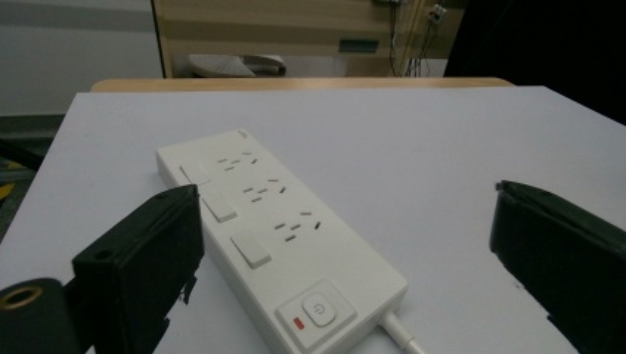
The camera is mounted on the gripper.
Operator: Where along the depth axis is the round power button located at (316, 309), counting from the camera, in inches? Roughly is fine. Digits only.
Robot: 7
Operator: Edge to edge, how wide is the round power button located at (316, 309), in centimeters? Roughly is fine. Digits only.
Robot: 2
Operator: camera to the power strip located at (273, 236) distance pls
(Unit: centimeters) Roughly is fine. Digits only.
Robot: 22
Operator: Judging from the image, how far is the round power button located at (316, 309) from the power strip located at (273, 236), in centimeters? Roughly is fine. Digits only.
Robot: 6
